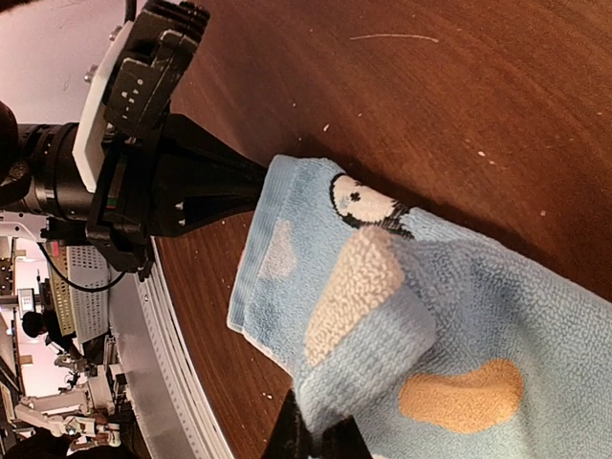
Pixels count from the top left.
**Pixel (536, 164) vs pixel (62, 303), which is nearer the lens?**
Looks like pixel (536, 164).

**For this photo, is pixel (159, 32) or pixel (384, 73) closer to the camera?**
Looks like pixel (159, 32).

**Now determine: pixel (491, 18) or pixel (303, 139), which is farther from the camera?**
Pixel (303, 139) lies farther out.

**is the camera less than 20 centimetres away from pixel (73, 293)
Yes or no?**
no

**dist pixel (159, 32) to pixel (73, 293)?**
Estimated: 75.5 centimetres.

